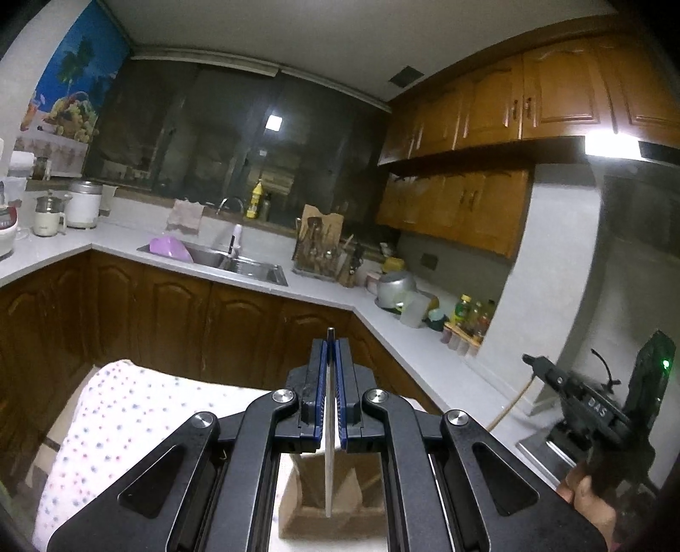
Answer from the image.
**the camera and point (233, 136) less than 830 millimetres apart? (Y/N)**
N.

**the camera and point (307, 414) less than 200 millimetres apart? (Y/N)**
Y.

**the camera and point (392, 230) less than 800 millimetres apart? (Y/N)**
N.

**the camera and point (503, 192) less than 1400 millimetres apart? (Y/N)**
Y.

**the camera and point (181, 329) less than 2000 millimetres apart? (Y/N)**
Y.

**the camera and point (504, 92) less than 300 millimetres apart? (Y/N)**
N.

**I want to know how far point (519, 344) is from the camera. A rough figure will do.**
Depth: 724 millimetres.

